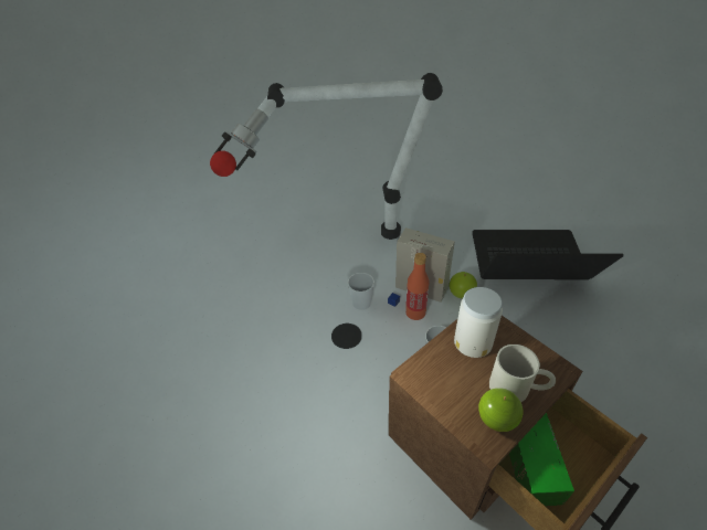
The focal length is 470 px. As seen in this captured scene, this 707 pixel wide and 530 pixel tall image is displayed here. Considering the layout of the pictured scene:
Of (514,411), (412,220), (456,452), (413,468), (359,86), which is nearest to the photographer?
(514,411)

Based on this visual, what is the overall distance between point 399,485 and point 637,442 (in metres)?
0.49

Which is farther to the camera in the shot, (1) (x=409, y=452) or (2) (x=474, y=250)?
(2) (x=474, y=250)

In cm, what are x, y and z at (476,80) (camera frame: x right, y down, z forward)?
(65.8, -98.9, 250.6)

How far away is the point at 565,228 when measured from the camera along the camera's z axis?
1638 mm

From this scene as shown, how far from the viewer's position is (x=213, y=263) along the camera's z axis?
62.36 inches

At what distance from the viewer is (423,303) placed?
1.33m

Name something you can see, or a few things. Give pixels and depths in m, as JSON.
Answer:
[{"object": "jar", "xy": [477, 321], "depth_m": 0.884}, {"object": "mug", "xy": [518, 367], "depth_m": 0.920}, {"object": "coaster", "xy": [346, 336], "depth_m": 1.341}, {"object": "bottle", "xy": [418, 289], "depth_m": 1.283}]

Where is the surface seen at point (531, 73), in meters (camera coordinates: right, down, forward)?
(0.965, -1.036, 2.536)

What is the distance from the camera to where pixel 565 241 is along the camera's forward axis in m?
1.57

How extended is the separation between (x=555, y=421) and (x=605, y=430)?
0.10m

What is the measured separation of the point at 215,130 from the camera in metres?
2.23

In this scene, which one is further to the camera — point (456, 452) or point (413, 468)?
point (413, 468)

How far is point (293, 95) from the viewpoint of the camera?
1.39 metres

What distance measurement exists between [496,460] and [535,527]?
15.5 centimetres

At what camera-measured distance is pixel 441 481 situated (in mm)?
1015

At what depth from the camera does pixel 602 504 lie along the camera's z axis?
1.00 metres

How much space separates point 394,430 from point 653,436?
61.2 cm
